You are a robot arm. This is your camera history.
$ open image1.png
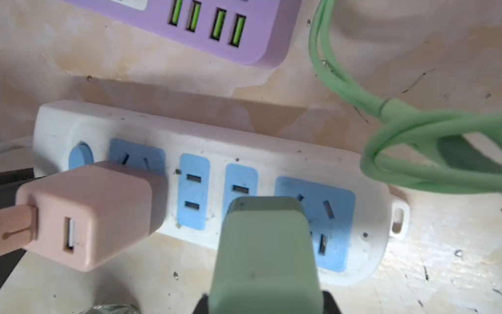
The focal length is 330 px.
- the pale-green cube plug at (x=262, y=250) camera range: 85mm.
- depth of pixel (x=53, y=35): 211mm.
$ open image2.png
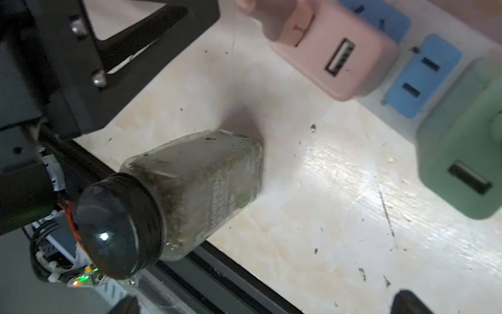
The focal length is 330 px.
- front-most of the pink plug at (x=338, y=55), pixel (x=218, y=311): The pink plug at (x=338, y=55).
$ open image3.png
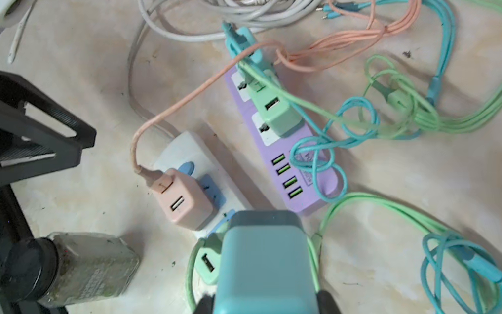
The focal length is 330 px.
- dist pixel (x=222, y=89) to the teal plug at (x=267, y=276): 301mm.
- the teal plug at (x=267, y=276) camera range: 87mm.
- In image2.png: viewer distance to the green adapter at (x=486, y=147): 98mm.
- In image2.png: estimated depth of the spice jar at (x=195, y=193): 167mm.
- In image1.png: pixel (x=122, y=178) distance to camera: 151mm.
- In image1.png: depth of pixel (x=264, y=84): 168mm.
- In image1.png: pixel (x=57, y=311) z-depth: 257mm.
